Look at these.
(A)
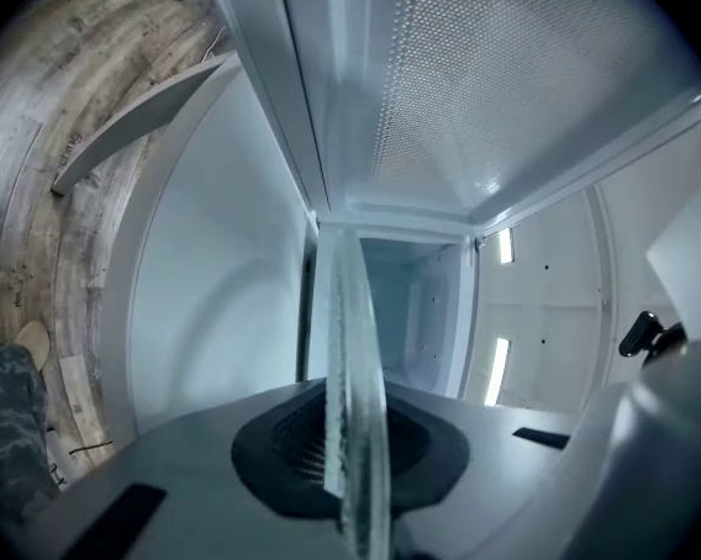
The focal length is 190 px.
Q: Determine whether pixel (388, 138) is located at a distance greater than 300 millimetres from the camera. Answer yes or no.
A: No.
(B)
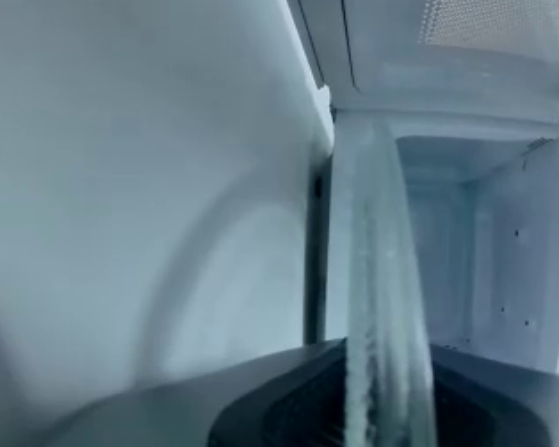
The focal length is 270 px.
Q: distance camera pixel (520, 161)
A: 212 millimetres.
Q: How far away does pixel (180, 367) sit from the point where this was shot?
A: 108 millimetres.
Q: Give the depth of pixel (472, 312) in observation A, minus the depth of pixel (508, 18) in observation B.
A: 167 millimetres.
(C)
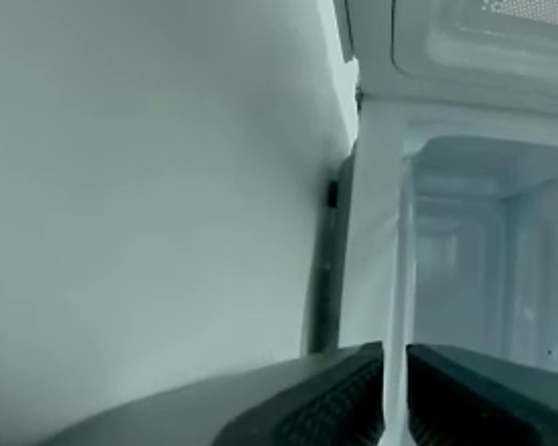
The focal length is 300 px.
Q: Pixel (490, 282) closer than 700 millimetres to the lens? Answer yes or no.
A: Yes.
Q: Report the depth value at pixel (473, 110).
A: 153 millimetres.
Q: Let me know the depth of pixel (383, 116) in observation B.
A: 191 millimetres.
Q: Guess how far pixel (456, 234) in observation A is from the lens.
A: 241 millimetres.
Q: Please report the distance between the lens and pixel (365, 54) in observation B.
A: 130 millimetres.
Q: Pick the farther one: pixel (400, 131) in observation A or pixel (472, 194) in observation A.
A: Pixel (472, 194) in observation A.
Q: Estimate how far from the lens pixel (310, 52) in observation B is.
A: 137 millimetres.
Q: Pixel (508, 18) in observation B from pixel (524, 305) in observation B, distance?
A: 303 millimetres.
